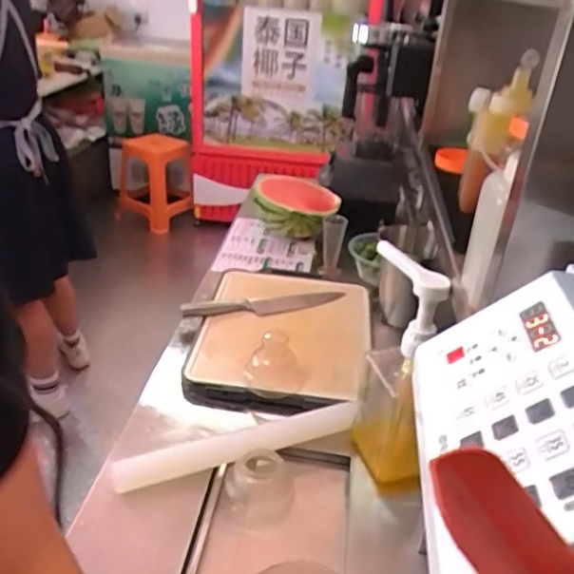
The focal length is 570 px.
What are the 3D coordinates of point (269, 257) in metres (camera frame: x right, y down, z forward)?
(-0.039, -0.067, 1.272)

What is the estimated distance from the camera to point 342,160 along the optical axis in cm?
147.4

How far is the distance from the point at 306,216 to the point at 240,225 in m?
0.22

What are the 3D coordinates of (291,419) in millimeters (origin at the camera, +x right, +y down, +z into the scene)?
(6, 191, 819)

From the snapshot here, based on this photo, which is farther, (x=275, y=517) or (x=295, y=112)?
(x=295, y=112)

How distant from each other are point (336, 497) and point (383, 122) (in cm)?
92.7

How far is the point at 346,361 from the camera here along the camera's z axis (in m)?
0.96

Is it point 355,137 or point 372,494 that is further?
point 355,137

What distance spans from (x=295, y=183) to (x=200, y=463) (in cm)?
76.8

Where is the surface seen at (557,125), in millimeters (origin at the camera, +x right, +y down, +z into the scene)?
(282, -168, 595)

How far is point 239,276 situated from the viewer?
3.783 ft

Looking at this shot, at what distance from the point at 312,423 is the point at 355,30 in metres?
0.79

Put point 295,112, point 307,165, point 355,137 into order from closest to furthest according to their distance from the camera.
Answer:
point 355,137, point 307,165, point 295,112

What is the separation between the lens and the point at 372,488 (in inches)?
29.37

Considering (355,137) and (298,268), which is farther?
(355,137)

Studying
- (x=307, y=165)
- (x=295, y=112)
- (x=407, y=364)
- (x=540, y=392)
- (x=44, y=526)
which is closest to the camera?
(x=44, y=526)

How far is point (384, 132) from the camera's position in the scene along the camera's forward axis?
1.38 meters

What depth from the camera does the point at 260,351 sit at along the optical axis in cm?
85.6

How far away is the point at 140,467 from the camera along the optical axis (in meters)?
0.73

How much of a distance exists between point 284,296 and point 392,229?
0.24m

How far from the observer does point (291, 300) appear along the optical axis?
1073 mm

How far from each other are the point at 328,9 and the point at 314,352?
2201 mm

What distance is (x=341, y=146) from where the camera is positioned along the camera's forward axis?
147.7 centimetres
